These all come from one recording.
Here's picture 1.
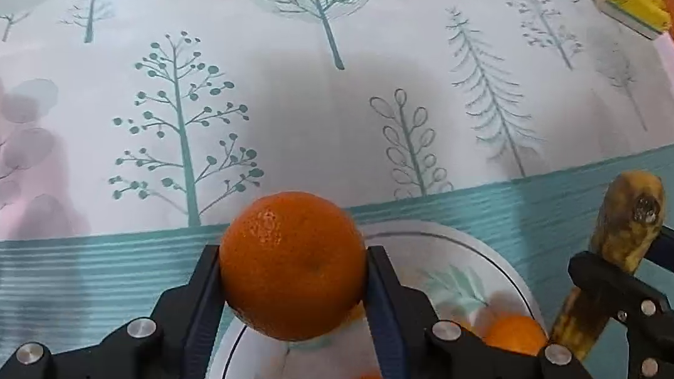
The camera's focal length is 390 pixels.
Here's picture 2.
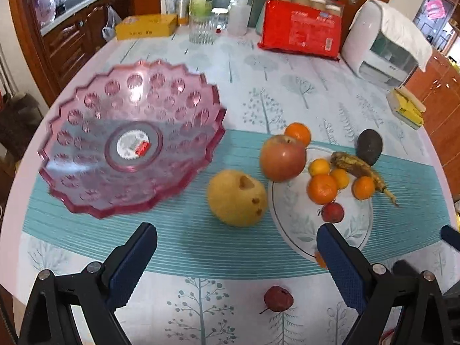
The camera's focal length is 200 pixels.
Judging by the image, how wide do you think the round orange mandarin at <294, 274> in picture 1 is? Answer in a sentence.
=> The estimated width of the round orange mandarin at <294, 274> in picture 1 is 1.6 inches.
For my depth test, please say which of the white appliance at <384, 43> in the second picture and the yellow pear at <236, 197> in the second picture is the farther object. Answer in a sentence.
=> Between the white appliance at <384, 43> in the second picture and the yellow pear at <236, 197> in the second picture, the object deeper in the scene is the white appliance.
